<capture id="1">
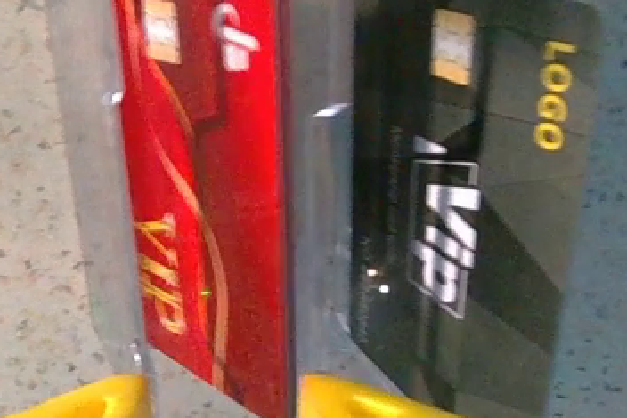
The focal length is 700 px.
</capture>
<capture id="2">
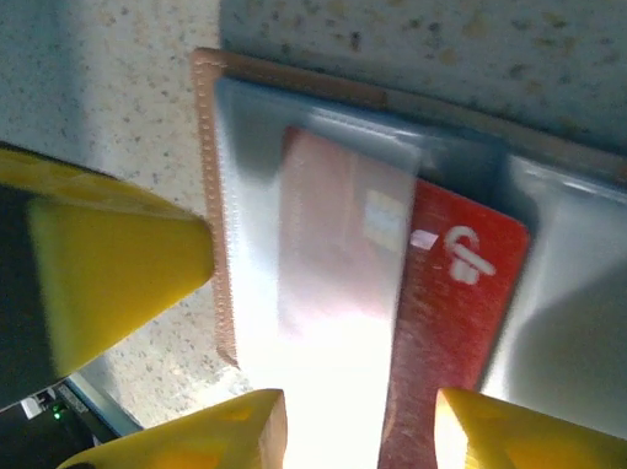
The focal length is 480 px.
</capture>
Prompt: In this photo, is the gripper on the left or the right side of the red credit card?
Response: left

